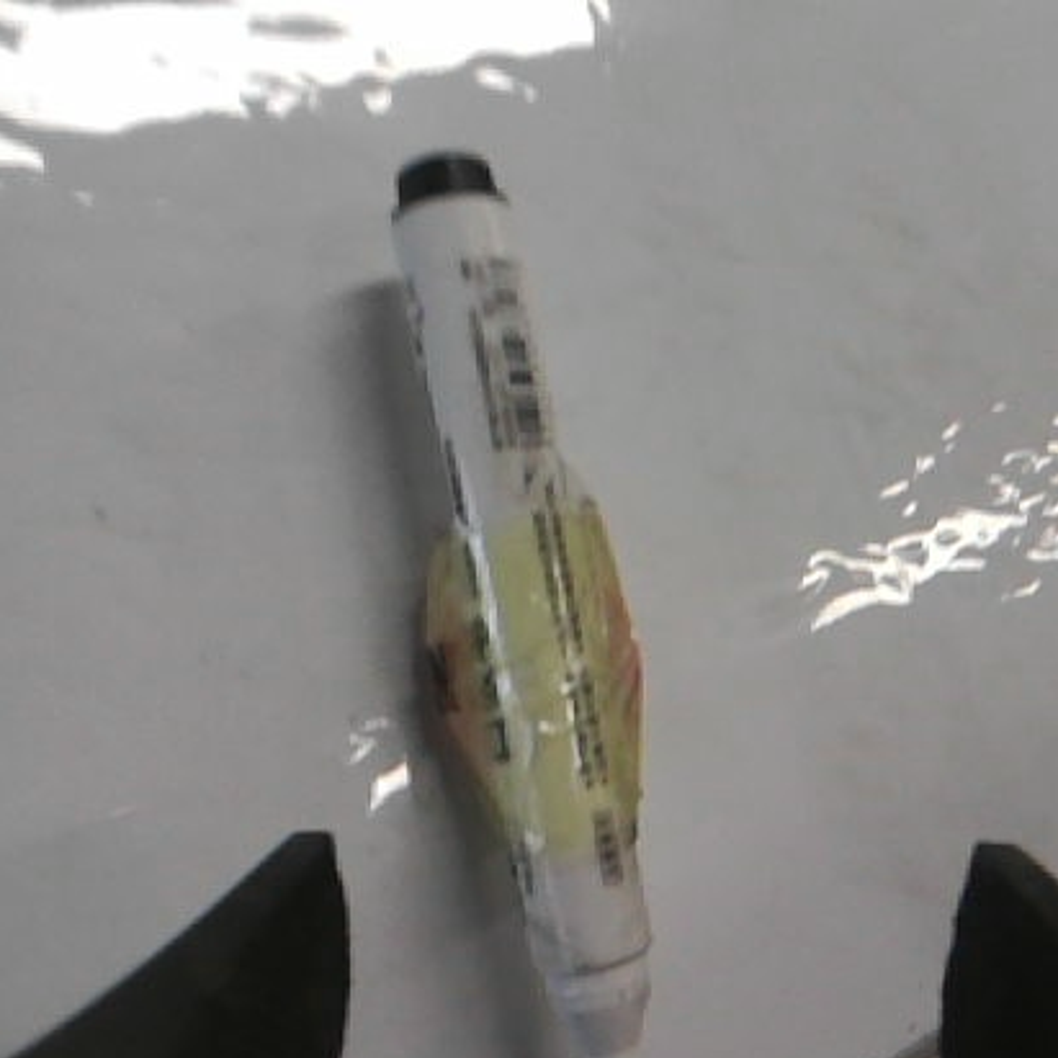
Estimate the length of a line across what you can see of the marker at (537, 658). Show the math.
Real span ~ 2.7 cm
Opposite edges: (430, 687), (634, 632)
Span in the image = sqrt((634 - 430)**2 + (687 - 632)**2) = 211 px
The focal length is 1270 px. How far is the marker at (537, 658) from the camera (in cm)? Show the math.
Depth = focal length * real span / span in the image = 1270 * 2.7 / 211 = 16.3 cm
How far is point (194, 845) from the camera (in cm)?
15.3
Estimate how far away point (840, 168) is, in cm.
21.2
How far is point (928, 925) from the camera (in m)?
0.200
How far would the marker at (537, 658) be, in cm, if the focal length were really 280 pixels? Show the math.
Depth = focal length * real span / span in the image = 280 * 2.7 / 211 = 3.6 cm
